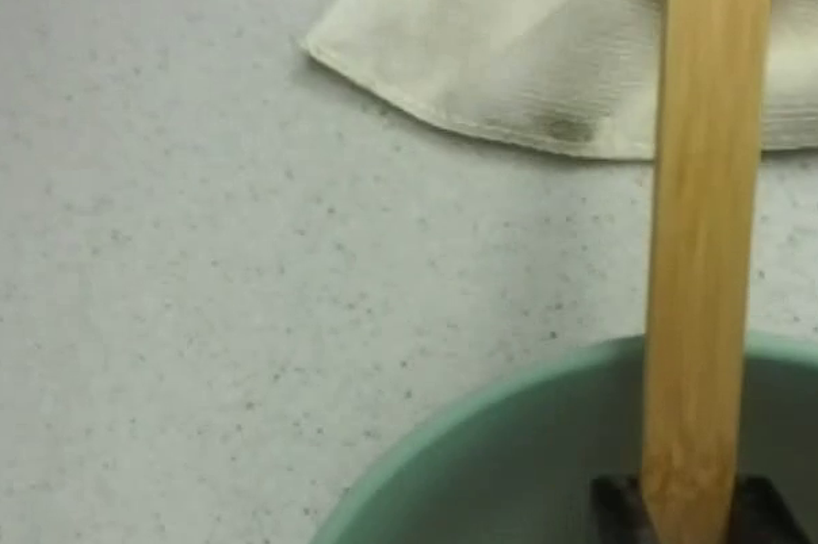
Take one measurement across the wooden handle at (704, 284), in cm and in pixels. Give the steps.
True size ≈ 1.5 cm
Opposite edges: (650, 281), (746, 288)
Apparent size = √((746 - 650)² + (288 - 281)²) = 96 px
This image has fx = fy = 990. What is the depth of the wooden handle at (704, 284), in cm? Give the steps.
Depth = focal length · true size / apparent size = 990 · 1.5 / 96 = 15.5 cm
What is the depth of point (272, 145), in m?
0.311
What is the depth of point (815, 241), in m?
0.254
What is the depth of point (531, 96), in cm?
27.3
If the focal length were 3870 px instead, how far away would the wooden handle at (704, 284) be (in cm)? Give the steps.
Depth = focal length · true size / apparent size = 3870 · 1.5 / 96 = 60.5 cm
